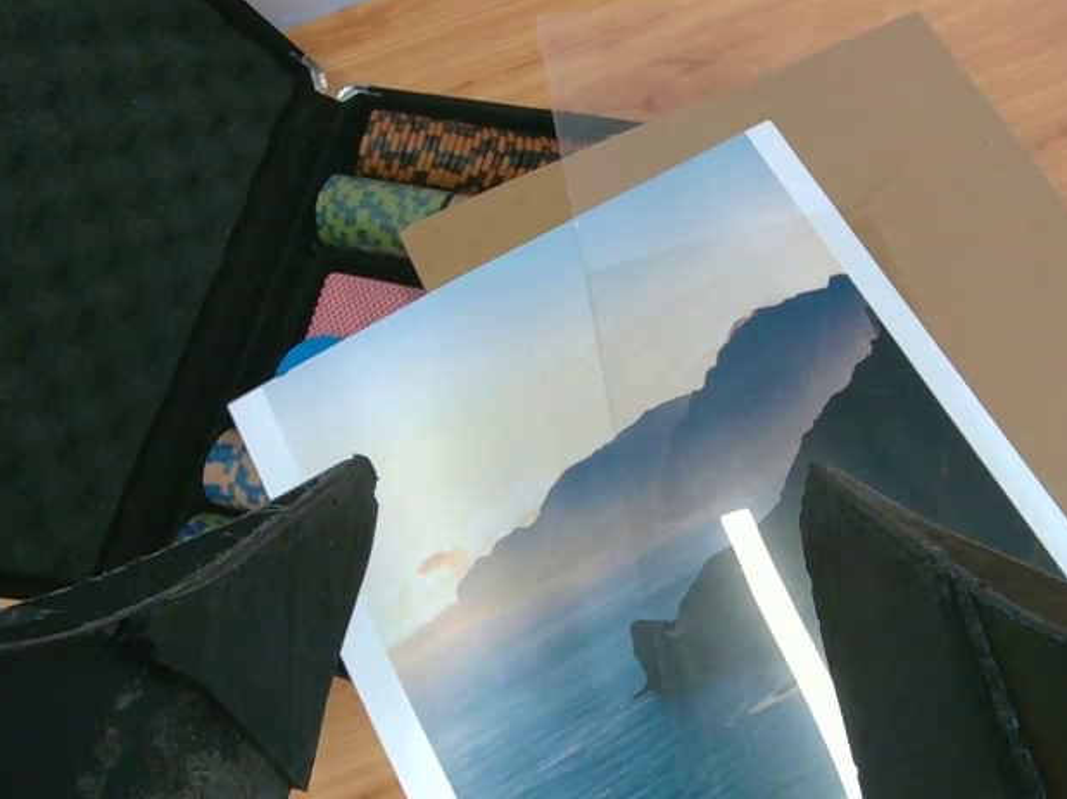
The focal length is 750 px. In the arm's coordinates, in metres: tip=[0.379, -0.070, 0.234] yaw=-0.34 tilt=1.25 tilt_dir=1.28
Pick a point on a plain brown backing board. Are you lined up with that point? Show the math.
Plain brown backing board: at (971, 301)
Where the gripper would land if it went straight down: (648, 578)
Offset right in the image ≈ 0.155 m
Offset up in the image ≈ 0.128 m
Image right, in the arm's axes = (cos(yaw), sin(yaw)) = (cos(-0.34), sin(-0.34)) = (0.943, -0.333)
Image up, in the arm's axes = (-sin(yaw), cos(yaw)) = (0.333, 0.943)
Move = offset right × image right + offset up × image up = 0.155 × (0.943, -0.333) + 0.128 × (0.333, 0.943) = (0.189, 0.069) m
New position = tip + move = (0.379, -0.070) + (0.189, 0.069) = (0.568, -0.001) m
Distance to move = √(0.189² + 0.069²) = 0.201 m
Lined up (within 0.02 m)? 0.201 ≥ 0.02, so no
